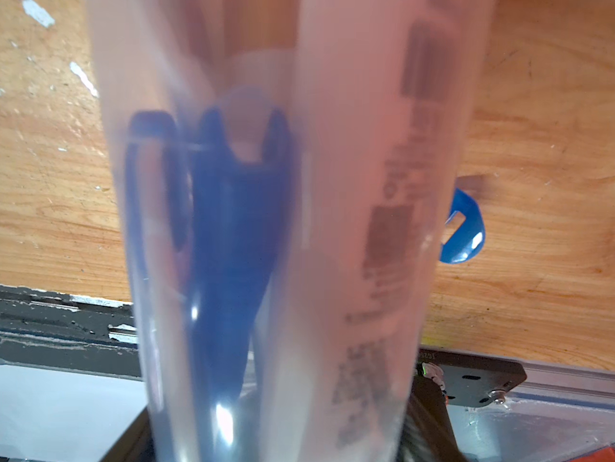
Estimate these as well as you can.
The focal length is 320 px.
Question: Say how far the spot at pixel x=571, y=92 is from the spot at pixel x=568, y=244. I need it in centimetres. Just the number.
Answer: 9.0

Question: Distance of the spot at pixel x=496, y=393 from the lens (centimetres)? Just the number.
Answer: 30.7

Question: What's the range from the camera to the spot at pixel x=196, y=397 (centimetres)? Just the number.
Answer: 12.9

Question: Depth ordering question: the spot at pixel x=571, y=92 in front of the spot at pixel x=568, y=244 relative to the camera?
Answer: Yes

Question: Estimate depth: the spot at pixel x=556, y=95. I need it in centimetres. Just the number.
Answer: 13.4

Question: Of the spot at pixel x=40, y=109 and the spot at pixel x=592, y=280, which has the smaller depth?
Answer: spot at pixel x=40, y=109

